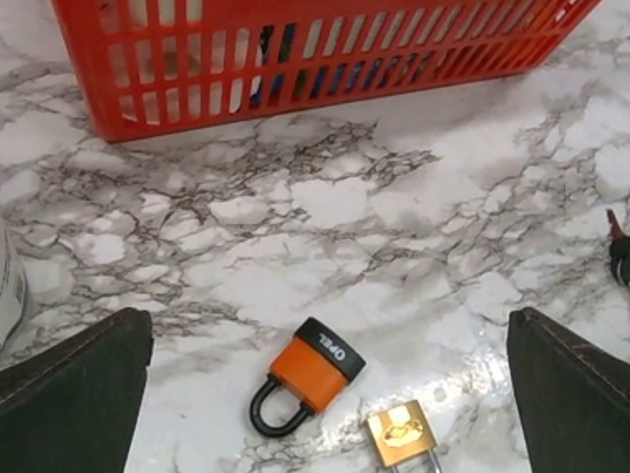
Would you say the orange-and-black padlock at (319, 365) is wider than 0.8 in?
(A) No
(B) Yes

B

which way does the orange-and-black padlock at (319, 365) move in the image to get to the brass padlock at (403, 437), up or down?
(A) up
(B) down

B

